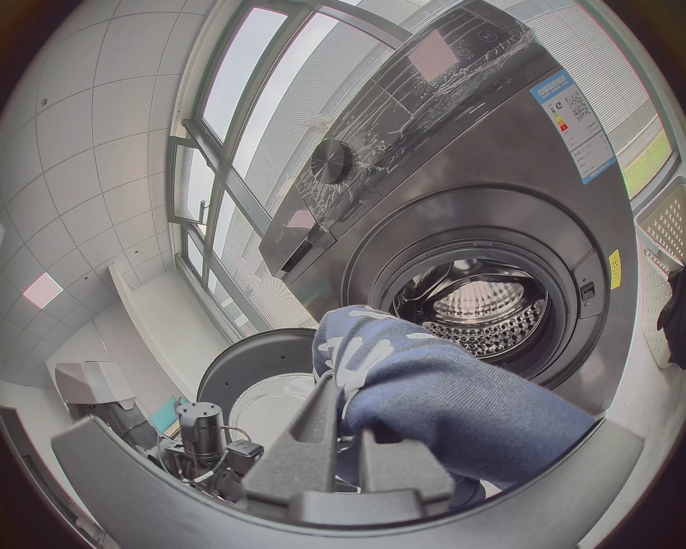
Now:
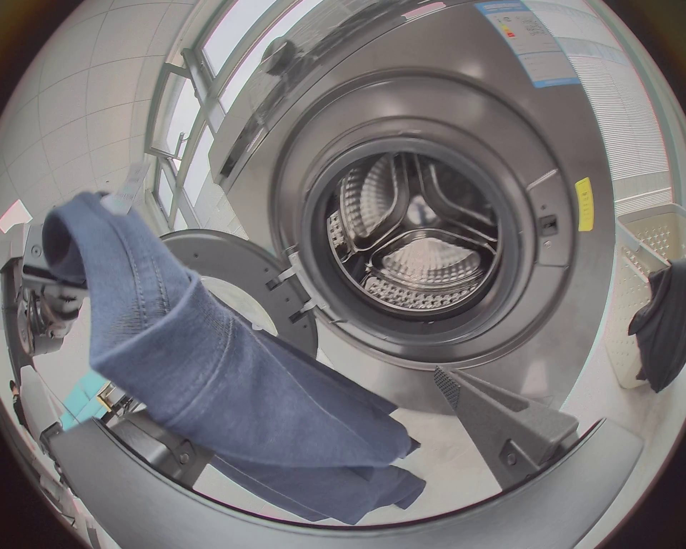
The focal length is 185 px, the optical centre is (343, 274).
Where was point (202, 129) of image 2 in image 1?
[221, 195]
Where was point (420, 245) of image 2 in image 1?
[468, 288]
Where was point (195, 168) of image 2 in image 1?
[222, 233]
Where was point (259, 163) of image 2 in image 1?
[326, 264]
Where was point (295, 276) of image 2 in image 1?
hidden
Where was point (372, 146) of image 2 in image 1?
[445, 254]
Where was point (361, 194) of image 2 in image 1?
hidden
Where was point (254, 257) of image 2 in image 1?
hidden
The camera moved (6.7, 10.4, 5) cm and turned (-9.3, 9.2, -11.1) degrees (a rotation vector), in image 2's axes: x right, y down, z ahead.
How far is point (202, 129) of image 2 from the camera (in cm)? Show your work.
In image 1: (221, 195)
Lens distortion: too large to triangulate
Estimated depth ≈ 121.5 cm
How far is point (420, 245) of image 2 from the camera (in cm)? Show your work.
In image 1: (468, 288)
Lens distortion: too large to triangulate
Estimated depth ≈ 50.7 cm
